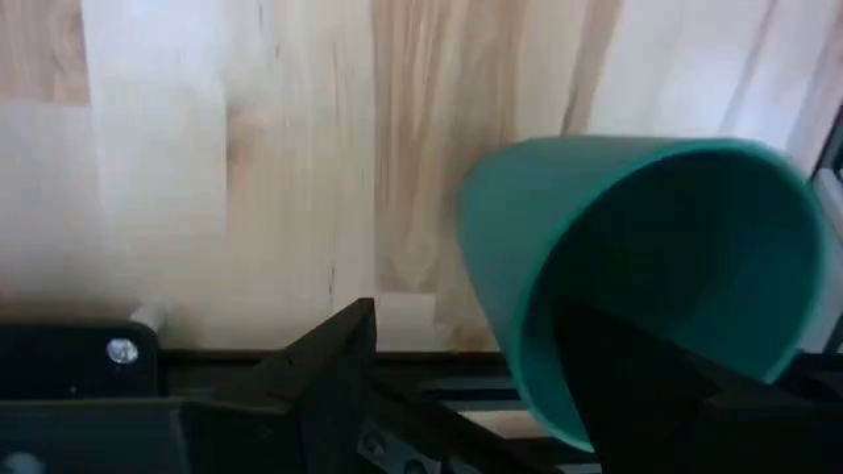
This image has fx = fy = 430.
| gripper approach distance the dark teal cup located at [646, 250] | 0.046 m |
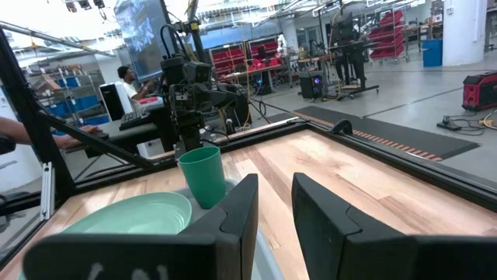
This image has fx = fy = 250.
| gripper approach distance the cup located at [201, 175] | 0.310 m |
